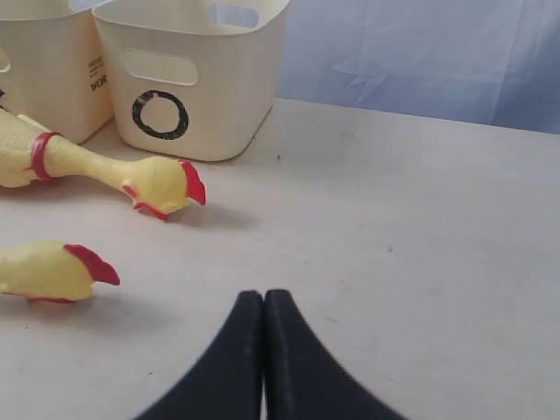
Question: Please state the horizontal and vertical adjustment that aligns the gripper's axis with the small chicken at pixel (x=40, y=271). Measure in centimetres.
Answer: 14.3 centimetres to the left and 7.5 centimetres down

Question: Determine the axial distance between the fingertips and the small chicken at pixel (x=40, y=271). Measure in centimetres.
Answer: ~16.4 centimetres

